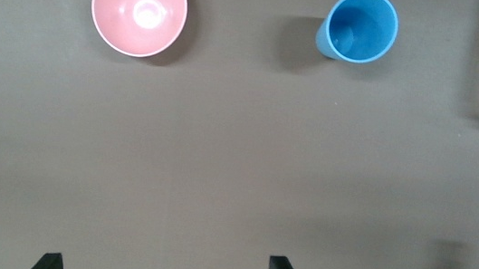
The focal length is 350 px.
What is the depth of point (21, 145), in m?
0.590
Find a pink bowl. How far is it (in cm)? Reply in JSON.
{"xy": [138, 0], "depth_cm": 52.6}
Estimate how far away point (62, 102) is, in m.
0.572
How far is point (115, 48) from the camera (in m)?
0.499
